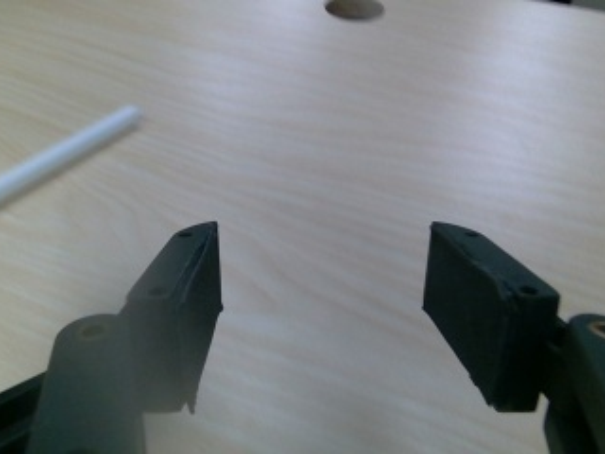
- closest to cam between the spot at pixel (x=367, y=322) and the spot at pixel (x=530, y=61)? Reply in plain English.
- Pretty sure it's the spot at pixel (x=367, y=322).
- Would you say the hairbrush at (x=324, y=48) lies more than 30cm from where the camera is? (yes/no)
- I can't spot any hairbrush.
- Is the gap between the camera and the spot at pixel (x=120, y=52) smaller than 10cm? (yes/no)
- No
